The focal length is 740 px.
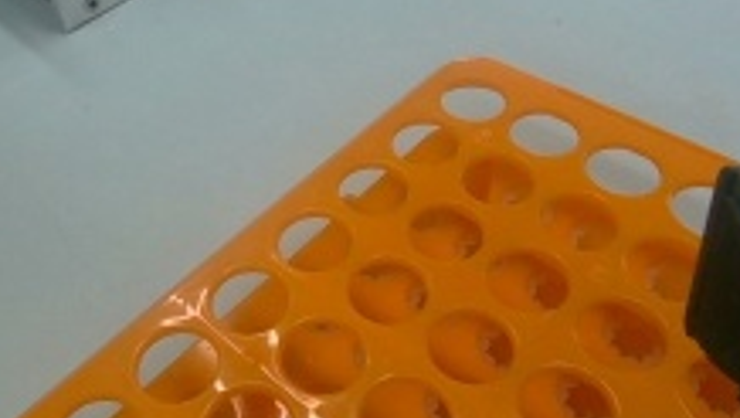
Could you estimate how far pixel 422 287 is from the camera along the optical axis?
17.3 centimetres

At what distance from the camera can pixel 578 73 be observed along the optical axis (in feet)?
0.980

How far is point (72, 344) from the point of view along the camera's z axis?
214 mm

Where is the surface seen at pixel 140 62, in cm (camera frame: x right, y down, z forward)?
(-9.8, -6.2, 30.5)

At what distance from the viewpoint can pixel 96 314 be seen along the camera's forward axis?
221 millimetres

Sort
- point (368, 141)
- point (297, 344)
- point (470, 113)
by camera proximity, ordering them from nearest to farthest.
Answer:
point (297, 344) < point (368, 141) < point (470, 113)

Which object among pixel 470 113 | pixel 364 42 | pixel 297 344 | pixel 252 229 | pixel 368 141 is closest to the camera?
pixel 297 344

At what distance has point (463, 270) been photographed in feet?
0.571

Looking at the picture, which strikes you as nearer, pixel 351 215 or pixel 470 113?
pixel 351 215

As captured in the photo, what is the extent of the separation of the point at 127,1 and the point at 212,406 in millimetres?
246

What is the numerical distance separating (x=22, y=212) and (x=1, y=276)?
0.094 ft

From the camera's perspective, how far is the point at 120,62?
0.305m

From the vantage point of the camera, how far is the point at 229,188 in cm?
25.7

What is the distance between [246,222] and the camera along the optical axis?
0.811 feet

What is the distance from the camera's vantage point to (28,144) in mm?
272

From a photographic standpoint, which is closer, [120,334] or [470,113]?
[120,334]

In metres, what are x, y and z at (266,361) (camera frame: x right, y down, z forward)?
(-0.022, 0.033, 0.157)

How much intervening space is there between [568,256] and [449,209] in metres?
0.030

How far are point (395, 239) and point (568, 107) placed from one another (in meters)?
0.067

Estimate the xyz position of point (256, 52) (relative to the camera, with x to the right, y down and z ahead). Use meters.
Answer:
(-0.049, -0.066, 0.309)

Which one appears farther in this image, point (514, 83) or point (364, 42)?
point (364, 42)

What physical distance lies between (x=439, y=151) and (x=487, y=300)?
54mm
